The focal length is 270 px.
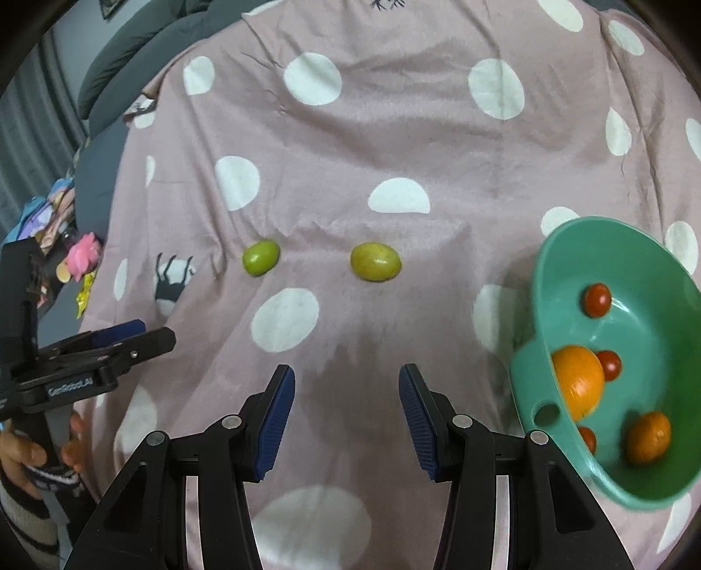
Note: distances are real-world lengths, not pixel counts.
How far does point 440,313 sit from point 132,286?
395mm

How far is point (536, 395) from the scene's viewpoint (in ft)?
0.288

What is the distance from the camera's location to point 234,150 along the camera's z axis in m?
0.273

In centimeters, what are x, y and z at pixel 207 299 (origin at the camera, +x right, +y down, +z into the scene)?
(-15.4, 0.0, 26.5)

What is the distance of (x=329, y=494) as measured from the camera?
0.135m

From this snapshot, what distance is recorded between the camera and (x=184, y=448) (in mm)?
63

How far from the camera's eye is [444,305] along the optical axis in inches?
7.57

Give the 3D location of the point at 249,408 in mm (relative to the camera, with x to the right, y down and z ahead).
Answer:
(-35, 38, 85)

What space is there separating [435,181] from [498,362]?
0.715 ft

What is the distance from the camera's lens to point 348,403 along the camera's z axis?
179 millimetres

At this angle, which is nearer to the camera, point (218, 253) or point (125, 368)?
point (125, 368)

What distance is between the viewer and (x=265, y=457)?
6.9 cm

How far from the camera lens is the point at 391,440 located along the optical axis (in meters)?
0.152

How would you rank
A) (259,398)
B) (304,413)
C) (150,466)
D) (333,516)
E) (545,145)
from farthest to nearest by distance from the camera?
(545,145)
(304,413)
(333,516)
(259,398)
(150,466)

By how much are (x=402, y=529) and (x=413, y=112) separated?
34.3 centimetres

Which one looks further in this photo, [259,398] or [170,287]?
[170,287]

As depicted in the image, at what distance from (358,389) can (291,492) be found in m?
0.087
